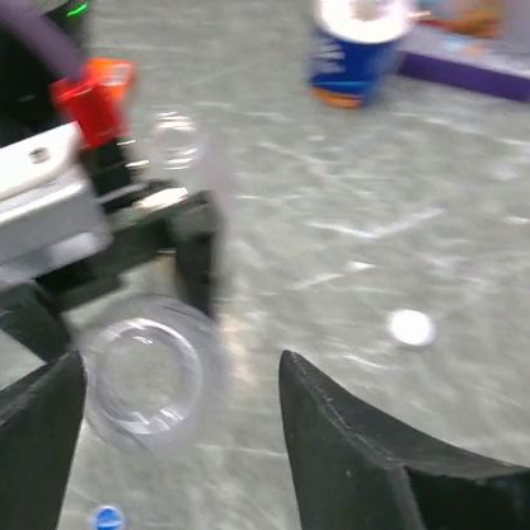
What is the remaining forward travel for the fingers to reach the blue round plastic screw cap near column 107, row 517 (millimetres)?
63 millimetres

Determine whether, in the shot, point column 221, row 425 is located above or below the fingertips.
below

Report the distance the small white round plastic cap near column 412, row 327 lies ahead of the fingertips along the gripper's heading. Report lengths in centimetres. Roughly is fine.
24 centimetres

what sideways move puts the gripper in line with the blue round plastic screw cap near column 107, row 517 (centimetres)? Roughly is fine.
8 centimetres left

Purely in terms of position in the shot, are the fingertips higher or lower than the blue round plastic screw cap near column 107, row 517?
higher

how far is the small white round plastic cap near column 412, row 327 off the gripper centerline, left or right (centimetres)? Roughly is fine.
23 centimetres right

